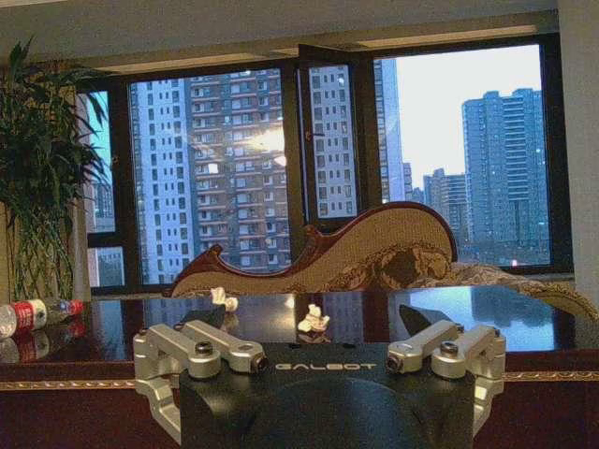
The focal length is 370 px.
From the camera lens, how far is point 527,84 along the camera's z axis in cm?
241.2

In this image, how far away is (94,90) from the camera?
2489 millimetres

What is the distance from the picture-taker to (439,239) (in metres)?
1.87

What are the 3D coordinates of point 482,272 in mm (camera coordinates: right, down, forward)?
(789, 199, 1527)

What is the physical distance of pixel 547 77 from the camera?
236.0cm

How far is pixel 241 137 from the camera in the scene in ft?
8.41

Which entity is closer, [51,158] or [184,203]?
[51,158]

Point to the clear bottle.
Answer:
(37, 312)

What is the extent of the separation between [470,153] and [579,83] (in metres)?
0.78

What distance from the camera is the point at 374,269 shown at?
1720mm

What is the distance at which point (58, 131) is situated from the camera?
6.286 ft

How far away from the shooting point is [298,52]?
2.40 m

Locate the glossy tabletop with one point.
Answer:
(375, 312)

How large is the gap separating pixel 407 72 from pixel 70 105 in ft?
6.92

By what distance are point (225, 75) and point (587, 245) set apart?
2.36 metres

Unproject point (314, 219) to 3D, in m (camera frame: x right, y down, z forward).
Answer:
(0.137, -0.042, 2.499)

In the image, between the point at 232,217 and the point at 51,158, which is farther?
the point at 232,217

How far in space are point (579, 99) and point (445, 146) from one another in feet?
2.68

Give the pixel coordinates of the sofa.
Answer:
(375, 253)

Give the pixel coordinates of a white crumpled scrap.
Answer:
(313, 319)
